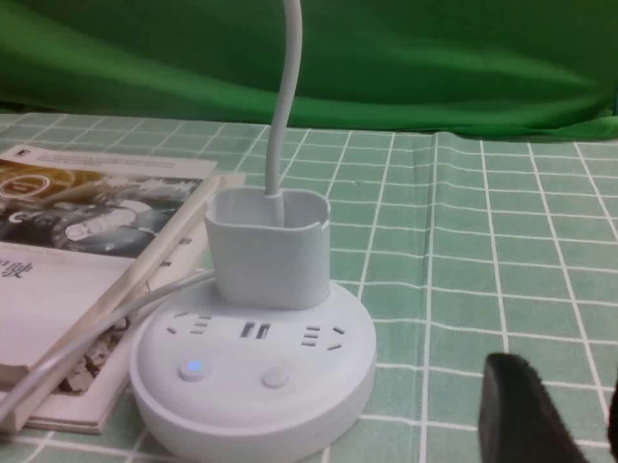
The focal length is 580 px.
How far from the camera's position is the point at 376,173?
0.545 m

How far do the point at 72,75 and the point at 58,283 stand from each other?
1.234ft

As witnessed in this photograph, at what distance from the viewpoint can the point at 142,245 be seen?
1.319ft

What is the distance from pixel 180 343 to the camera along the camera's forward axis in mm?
322

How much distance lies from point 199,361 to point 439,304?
6.45 inches

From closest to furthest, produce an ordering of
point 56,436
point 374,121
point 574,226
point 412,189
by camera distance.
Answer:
1. point 56,436
2. point 574,226
3. point 412,189
4. point 374,121

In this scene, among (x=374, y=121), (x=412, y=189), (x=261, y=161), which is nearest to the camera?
(x=412, y=189)

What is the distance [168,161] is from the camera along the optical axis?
1.683 ft

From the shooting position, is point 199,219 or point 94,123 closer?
point 199,219

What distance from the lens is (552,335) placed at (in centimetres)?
35.2

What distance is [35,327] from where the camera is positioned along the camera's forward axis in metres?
0.330

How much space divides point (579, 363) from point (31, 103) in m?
0.634

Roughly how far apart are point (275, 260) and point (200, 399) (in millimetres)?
83

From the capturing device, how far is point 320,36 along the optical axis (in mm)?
605

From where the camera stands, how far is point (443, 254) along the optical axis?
0.430 metres

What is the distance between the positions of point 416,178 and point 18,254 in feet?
1.059

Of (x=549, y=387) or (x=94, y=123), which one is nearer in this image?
(x=549, y=387)

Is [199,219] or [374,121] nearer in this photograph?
[199,219]

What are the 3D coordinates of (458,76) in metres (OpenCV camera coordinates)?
(0.153, -0.160, 0.593)

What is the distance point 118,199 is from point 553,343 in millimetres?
327

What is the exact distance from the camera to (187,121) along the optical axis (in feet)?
2.183

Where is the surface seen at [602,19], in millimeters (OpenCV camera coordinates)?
(277, -200, 537)

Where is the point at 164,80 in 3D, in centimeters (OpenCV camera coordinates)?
(-15.6, -16.5, 65.6)
